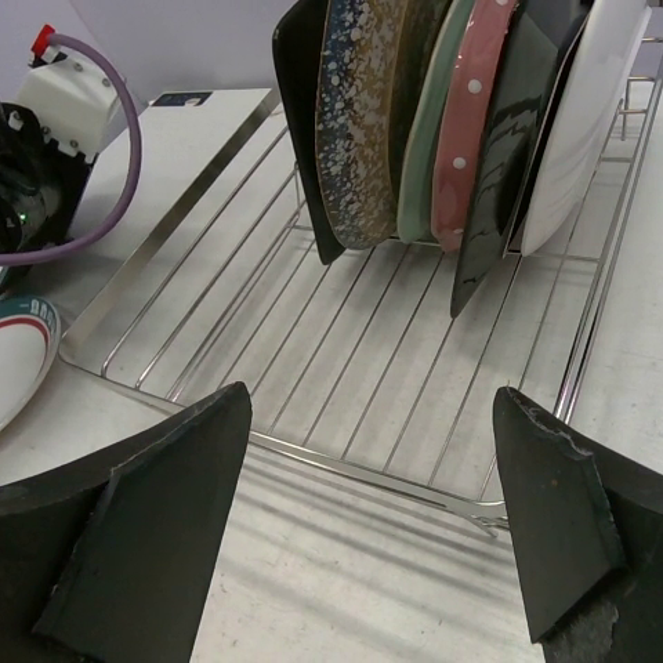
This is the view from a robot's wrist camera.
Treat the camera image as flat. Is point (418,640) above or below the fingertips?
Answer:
below
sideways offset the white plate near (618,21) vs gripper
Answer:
0.116 meters right
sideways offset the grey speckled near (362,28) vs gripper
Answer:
0.009 meters left
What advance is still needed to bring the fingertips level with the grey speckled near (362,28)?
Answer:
approximately 0.183 meters
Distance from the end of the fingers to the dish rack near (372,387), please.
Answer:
approximately 0.244 meters
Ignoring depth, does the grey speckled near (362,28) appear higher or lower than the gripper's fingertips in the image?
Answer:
higher
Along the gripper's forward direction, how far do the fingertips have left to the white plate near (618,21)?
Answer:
approximately 0.207 meters
